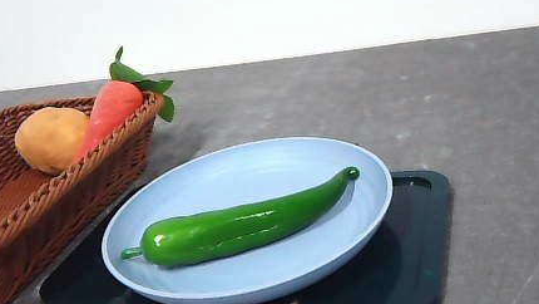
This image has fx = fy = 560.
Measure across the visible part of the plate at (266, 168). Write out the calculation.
True size ≈ 18.6 cm
Edges: (104, 263), (392, 184)
Apparent size = √((392 - 104)² + (263 - 184)²) = 299 px
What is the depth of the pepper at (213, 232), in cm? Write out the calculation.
True size ≈ 15.0 cm
Edges: (123, 258), (339, 197)
Apparent size = √((339 - 123)² + (258 - 197)²) = 224 px
Distance from the camera = focal length · true size / apparent size = 560 · 15.0 / 224 = 37.5 cm
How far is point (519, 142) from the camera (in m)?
0.44
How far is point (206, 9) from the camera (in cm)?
76.2
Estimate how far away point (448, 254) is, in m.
0.34
